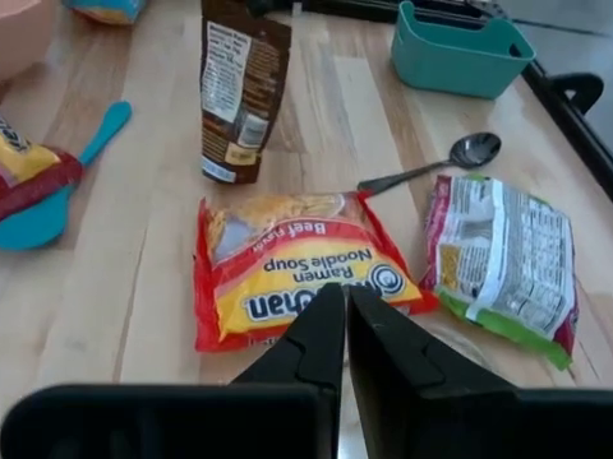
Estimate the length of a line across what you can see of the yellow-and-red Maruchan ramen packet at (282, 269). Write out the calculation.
Physical span ≈ 13.6 cm
Edge pixels: (195, 277), (402, 259)
Span in pixels = √((402 - 195)² + (277 - 259)²) = 208 px
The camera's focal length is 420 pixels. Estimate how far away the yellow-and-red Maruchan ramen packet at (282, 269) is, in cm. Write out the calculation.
Depth = focal length × physical span / span in pixels = 420 × 13.6 / 208 = 27.5 cm
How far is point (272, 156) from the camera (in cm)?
37.0
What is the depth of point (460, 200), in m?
0.342
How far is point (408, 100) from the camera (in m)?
0.472
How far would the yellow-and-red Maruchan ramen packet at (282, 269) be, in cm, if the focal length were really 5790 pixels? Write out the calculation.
Depth = focal length × physical span / span in pixels = 5790 × 13.6 / 208 = 378.6 cm
